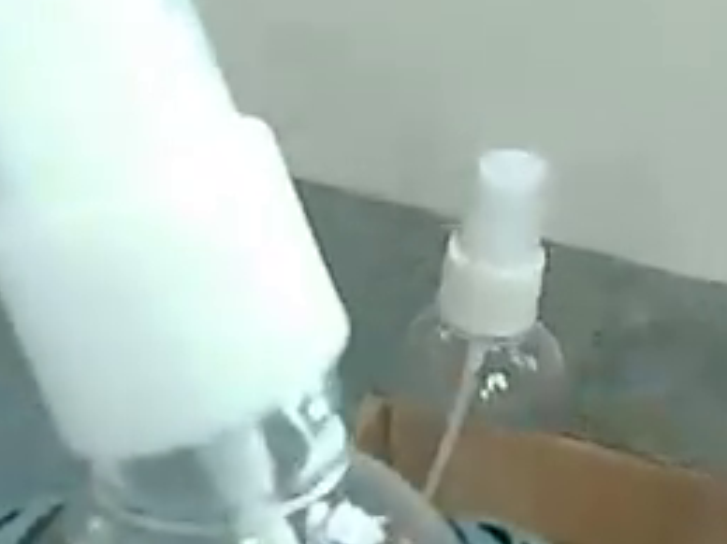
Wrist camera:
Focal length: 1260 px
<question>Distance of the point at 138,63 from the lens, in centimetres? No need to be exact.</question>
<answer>9</answer>
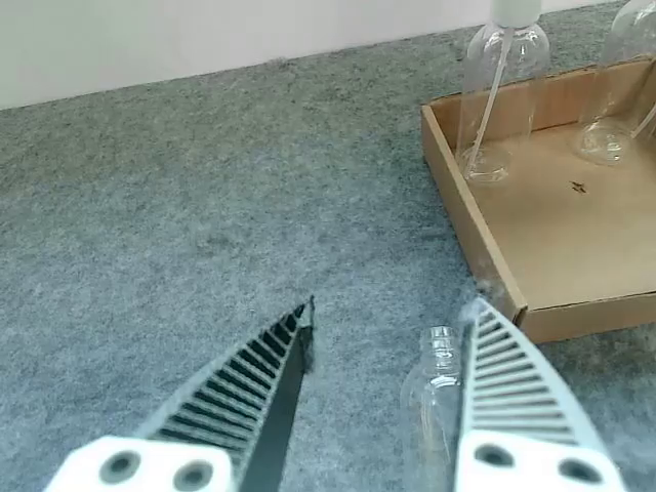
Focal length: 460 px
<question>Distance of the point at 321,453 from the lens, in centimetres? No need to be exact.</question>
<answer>22</answer>
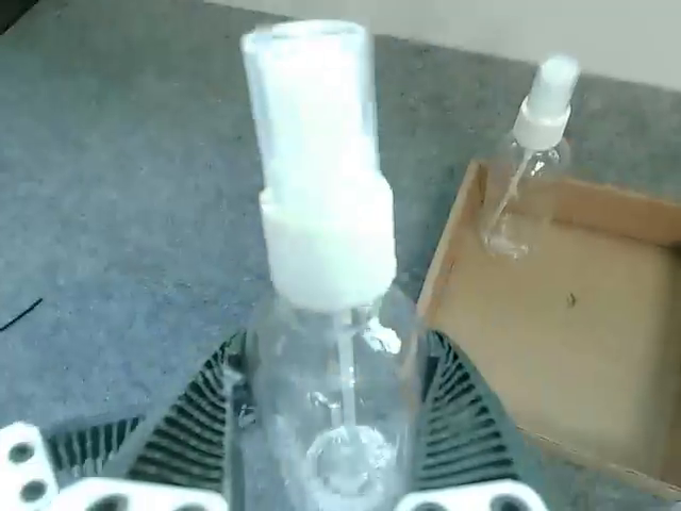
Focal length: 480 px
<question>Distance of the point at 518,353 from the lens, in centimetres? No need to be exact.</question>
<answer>29</answer>
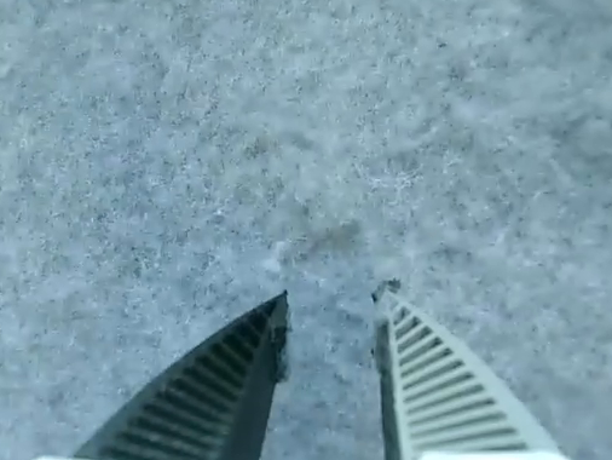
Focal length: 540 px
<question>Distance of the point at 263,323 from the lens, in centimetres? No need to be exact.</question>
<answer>12</answer>
